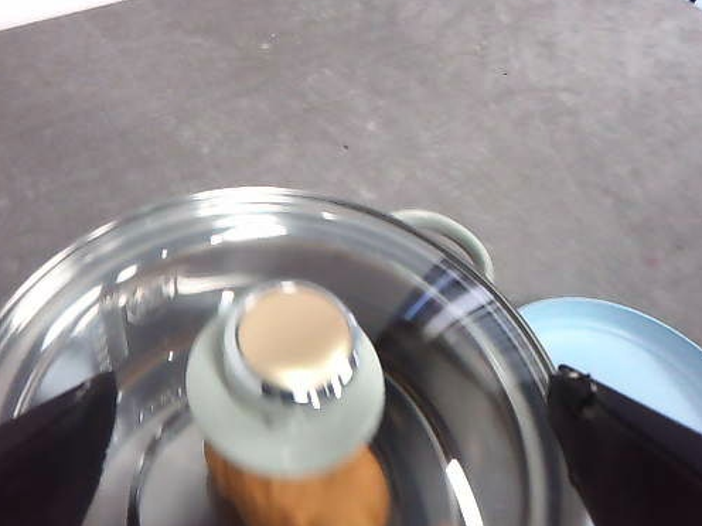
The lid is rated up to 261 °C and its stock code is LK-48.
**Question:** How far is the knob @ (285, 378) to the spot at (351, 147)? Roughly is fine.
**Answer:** roughly 40 centimeters

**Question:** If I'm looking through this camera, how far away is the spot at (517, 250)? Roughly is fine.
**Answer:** roughly 53 centimeters

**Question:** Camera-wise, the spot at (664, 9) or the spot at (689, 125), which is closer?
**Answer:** the spot at (689, 125)

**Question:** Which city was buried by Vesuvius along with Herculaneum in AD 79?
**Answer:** Pompeii was buried by the eruption of Vesuvius in AD 79.

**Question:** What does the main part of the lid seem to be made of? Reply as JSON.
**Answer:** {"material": "glass"}

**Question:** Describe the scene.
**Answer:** A see-through lid with a round knob sits on a pot, and something orange shows below the knob. A light blue plate is off to the right, on a mottled grey surface. Dark gripper fingers reach in from both sides.

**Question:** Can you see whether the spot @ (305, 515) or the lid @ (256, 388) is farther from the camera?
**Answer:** the spot @ (305, 515)

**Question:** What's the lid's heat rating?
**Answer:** Up to 261 °C

